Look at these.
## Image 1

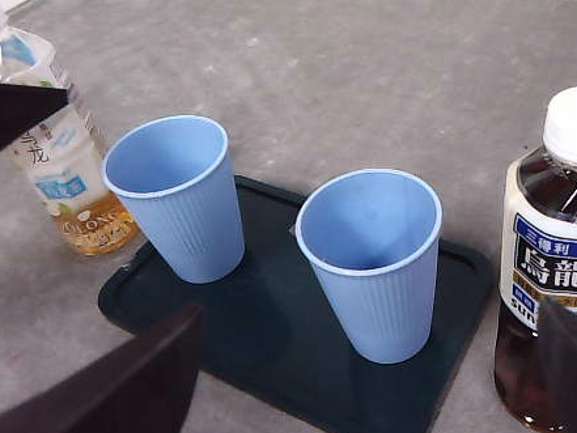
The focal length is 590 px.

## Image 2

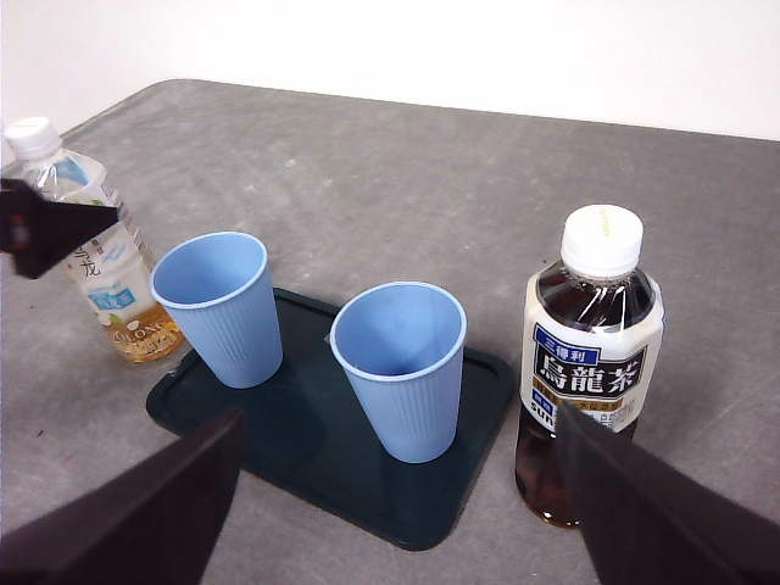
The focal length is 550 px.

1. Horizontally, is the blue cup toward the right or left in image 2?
Left.
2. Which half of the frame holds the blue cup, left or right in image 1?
Left.
